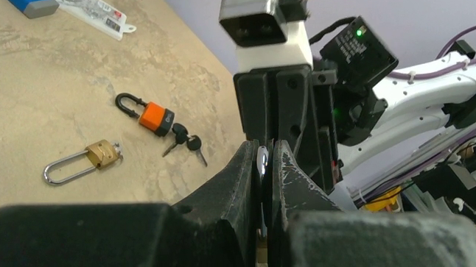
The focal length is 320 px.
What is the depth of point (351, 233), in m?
0.033
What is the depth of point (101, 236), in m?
0.033
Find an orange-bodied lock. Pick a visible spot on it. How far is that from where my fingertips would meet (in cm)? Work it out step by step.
Where the fingertips would meet: pixel (267, 147), depth ≈ 14.8 cm
Orange-bodied lock: pixel (156, 118), depth ≈ 45.9 cm
Forward = object depth − fingertip depth = 45.9 − 14.8 = 31.1 cm
Right of the fingertips ≈ -17.7 cm
Down from the fingertips ≈ 1.1 cm
Straight-line distance = √(forward² + right² + down²) = √(31.1² + (-17.7)² + 1.1²) = 35.8 cm
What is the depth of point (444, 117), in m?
0.487
